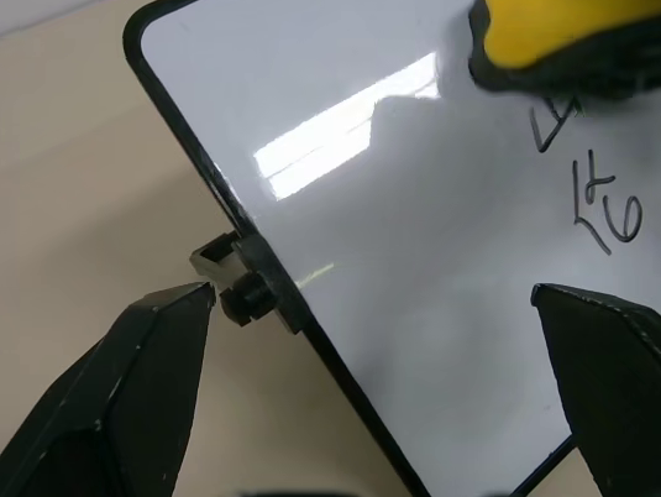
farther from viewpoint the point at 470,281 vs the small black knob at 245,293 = the point at 470,281
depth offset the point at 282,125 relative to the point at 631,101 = -1.3 inches
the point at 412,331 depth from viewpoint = 5.3 inches
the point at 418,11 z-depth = 5.7 inches
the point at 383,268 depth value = 5.3 inches
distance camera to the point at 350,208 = 5.2 inches
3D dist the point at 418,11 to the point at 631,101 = 3.2 inches
